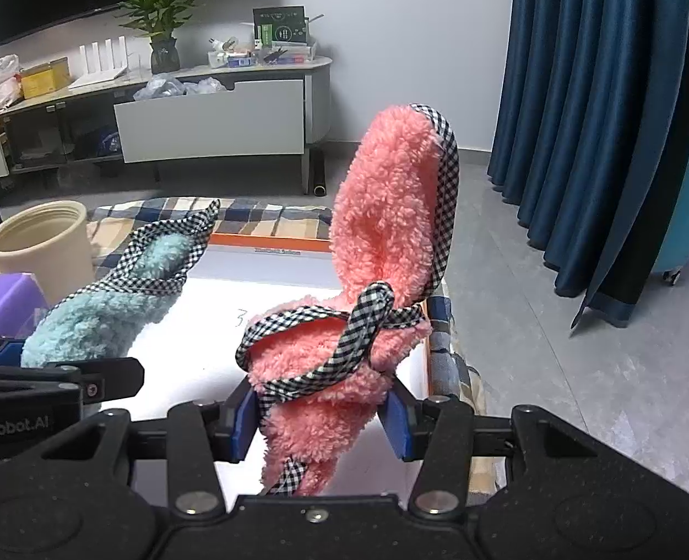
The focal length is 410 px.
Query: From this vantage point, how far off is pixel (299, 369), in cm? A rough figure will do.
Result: It's about 11 cm away.
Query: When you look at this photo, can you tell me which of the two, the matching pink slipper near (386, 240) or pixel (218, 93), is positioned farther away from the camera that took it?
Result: The more distant is pixel (218, 93).
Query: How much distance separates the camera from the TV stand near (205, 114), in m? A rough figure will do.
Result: About 1.10 m.
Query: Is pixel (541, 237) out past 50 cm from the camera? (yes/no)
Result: Yes.
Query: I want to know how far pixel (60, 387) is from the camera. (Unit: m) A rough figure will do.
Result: Roughly 0.10 m from the viewpoint.
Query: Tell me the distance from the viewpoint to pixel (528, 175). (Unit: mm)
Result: Around 1328 mm.
